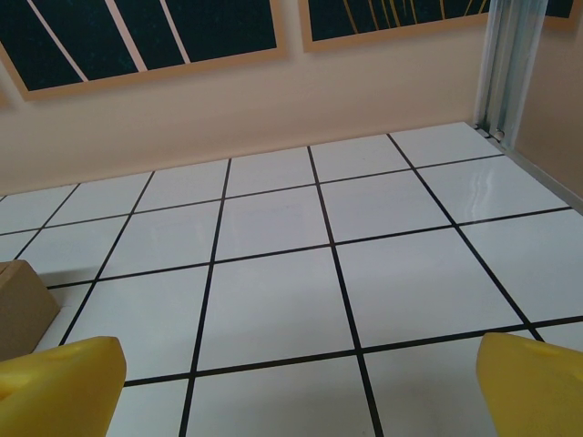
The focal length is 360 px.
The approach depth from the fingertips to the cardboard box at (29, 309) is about 0.125 metres.
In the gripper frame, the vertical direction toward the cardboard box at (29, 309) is down.
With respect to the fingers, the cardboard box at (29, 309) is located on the left.
